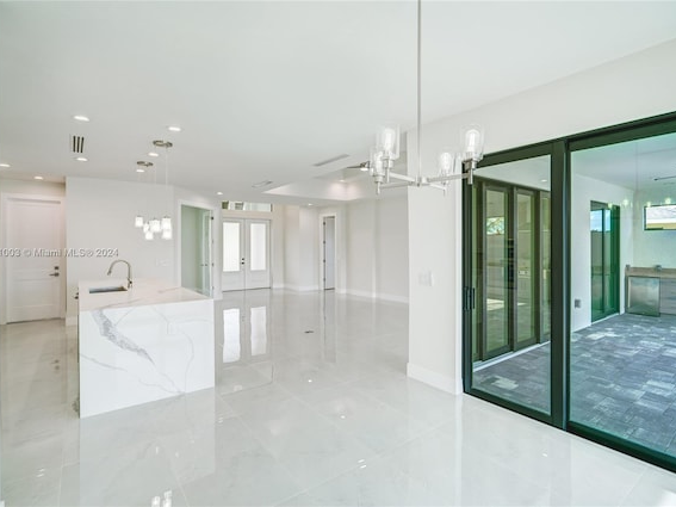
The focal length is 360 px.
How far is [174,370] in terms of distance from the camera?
3.55 m

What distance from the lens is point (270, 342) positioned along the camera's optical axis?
5.36m

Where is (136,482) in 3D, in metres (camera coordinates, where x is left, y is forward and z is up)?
(1.23, 2.22, -1.40)

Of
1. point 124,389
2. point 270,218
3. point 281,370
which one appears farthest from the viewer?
point 270,218

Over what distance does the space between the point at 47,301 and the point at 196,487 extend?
6841mm

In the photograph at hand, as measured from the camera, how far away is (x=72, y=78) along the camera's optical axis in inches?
109

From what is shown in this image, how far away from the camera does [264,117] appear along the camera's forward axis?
3.60m

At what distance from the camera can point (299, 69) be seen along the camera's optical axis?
8.62 feet

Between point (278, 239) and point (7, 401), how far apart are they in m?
8.64

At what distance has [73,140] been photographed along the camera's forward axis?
14.2ft

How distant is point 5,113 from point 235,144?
2.15 m

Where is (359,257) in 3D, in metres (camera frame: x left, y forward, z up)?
(-0.62, 10.10, -0.10)

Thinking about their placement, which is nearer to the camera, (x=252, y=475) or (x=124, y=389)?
(x=252, y=475)

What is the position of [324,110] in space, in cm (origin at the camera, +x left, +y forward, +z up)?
(12, 337, 135)

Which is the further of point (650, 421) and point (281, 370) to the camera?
point (281, 370)

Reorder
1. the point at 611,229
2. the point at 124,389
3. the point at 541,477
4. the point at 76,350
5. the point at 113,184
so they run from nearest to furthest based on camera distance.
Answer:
1. the point at 541,477
2. the point at 611,229
3. the point at 124,389
4. the point at 76,350
5. the point at 113,184

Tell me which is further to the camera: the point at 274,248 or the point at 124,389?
the point at 274,248

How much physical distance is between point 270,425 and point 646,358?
2.89m

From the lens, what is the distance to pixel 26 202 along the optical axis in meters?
6.86

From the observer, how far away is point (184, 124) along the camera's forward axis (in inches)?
149

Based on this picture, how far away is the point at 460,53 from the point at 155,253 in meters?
6.76

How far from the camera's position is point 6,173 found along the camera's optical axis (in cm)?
617

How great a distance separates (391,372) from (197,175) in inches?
192
